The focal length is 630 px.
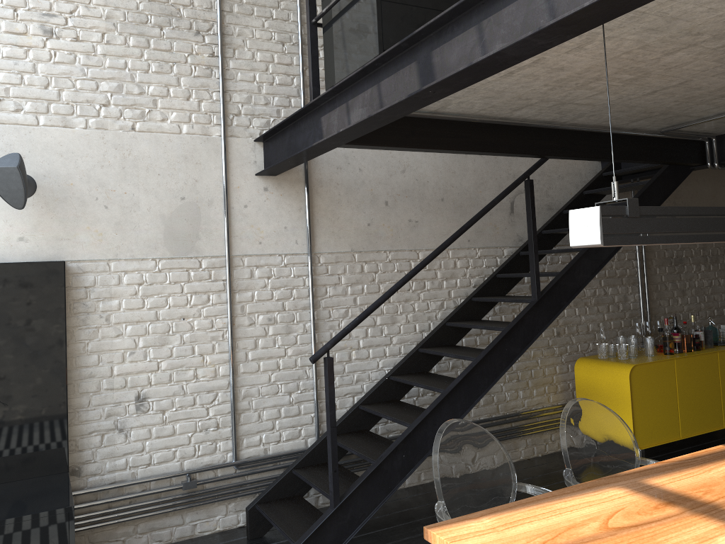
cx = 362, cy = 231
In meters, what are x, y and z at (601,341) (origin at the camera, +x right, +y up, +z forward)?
(2.00, -0.92, 5.25)

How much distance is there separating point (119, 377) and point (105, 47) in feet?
6.54

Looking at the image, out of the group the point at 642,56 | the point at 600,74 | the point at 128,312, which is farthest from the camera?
the point at 128,312

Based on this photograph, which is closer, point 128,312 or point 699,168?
point 128,312

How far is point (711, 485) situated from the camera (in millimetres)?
2312

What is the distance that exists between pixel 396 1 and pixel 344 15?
1.15 ft

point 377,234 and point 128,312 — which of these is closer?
point 128,312

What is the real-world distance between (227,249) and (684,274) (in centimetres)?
455

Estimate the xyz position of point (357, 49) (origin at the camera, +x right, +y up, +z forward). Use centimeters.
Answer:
(-2, 88, 304)

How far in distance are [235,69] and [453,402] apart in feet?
8.41

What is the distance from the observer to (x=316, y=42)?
11.2 ft

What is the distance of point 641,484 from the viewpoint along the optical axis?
2.36 metres

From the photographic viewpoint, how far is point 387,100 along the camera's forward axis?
2.74 m

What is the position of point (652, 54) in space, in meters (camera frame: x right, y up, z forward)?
(1.28, 0.78, 2.76)

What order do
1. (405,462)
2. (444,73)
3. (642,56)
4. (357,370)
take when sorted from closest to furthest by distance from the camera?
1. (444,73)
2. (642,56)
3. (405,462)
4. (357,370)

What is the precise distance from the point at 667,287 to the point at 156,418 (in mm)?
4764

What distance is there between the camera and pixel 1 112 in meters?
3.55

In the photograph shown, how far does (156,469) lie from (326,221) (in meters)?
1.91

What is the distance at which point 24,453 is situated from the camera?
133 inches

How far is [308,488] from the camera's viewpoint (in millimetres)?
3970

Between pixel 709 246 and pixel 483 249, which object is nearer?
pixel 483 249

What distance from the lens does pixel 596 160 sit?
170 inches

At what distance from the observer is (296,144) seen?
3.70 metres
